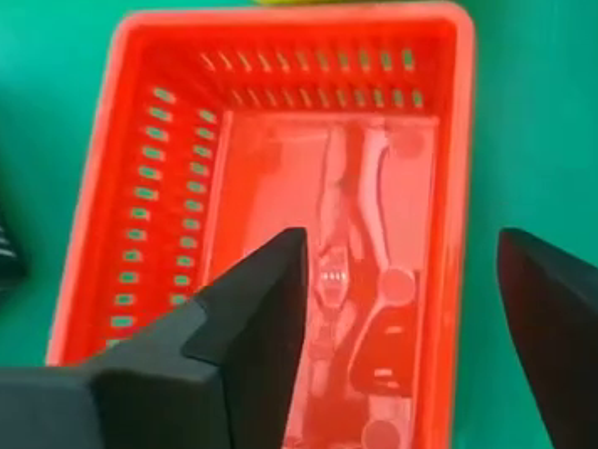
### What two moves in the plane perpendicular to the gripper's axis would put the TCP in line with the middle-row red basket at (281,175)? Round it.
left 2 inches, down 1 inch

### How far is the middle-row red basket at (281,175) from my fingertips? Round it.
~5 inches

